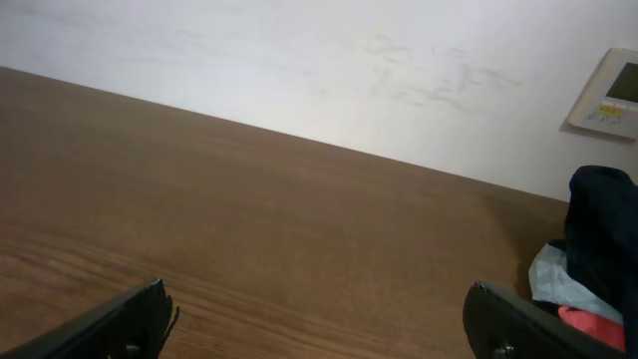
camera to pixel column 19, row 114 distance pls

50 cm.

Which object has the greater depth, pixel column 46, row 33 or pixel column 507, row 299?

Pixel column 46, row 33.

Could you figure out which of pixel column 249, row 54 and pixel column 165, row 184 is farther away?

Pixel column 249, row 54.

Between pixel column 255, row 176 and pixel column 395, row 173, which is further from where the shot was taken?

Pixel column 395, row 173.

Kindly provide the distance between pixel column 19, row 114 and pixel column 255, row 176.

39 cm.

